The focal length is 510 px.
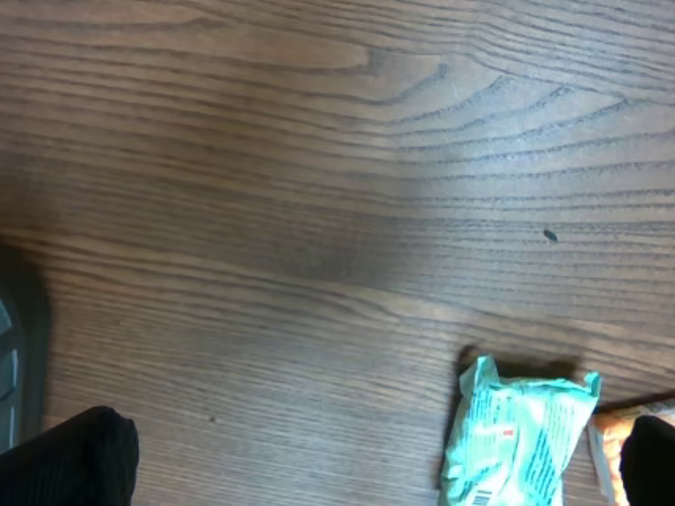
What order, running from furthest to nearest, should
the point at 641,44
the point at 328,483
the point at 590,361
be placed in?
1. the point at 328,483
2. the point at 590,361
3. the point at 641,44

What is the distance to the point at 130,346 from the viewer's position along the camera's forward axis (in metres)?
0.300

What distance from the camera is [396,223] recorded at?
0.271m

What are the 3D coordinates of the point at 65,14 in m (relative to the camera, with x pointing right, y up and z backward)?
(-0.133, 0.117, -0.261)

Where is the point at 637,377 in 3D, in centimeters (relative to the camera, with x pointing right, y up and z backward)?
(17.3, -7.2, -28.0)

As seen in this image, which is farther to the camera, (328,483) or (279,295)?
(328,483)

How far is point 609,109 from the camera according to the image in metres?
0.249

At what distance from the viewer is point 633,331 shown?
274mm

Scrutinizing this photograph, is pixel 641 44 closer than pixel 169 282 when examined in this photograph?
Yes

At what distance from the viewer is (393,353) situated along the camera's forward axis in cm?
28.9

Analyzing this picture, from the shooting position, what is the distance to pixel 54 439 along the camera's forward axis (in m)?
0.081

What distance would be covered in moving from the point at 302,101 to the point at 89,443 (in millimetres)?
206

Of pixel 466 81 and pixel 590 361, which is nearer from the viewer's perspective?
pixel 466 81

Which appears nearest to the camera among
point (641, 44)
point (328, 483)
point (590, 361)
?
point (641, 44)

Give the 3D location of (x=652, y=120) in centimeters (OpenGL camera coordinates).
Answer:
(16.0, 6.7, -24.9)

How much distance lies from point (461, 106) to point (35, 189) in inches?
8.98

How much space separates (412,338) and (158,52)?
7.82 inches

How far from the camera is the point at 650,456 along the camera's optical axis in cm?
8.3

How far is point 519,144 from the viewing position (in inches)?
10.11

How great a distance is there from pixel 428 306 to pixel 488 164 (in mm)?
83

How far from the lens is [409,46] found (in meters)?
0.251

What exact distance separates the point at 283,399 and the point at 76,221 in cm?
15.0
